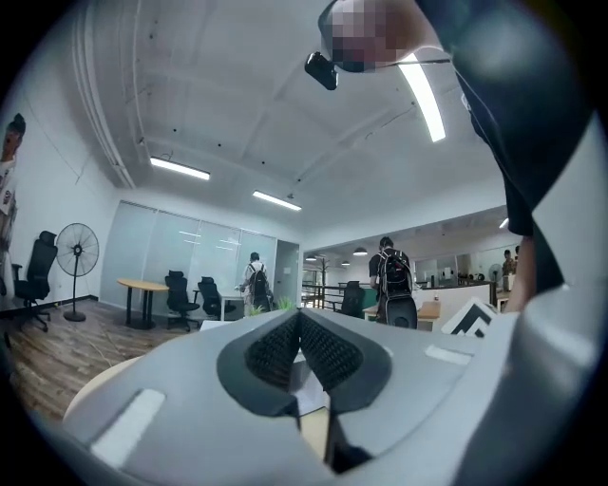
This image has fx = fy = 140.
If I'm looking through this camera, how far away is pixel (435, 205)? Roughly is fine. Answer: Relative to the camera, pixel (435, 205) sits at a depth of 2.3 m.
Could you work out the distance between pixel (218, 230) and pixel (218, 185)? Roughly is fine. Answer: As the crow flies, pixel (218, 230) to pixel (218, 185) is 1.4 m.
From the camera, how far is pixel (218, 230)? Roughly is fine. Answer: Relative to the camera, pixel (218, 230) sits at a depth of 3.6 m.
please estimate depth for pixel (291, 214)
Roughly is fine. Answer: The camera is separated from pixel (291, 214) by 5.2 m.
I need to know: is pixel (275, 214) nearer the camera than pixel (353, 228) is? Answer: no
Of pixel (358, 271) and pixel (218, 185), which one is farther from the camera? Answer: Ranking pixel (218, 185) and pixel (358, 271) by depth, the farther comes out as pixel (358, 271).
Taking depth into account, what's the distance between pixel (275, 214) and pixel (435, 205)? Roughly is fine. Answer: The straight-line distance between pixel (275, 214) and pixel (435, 205) is 4.5 m.
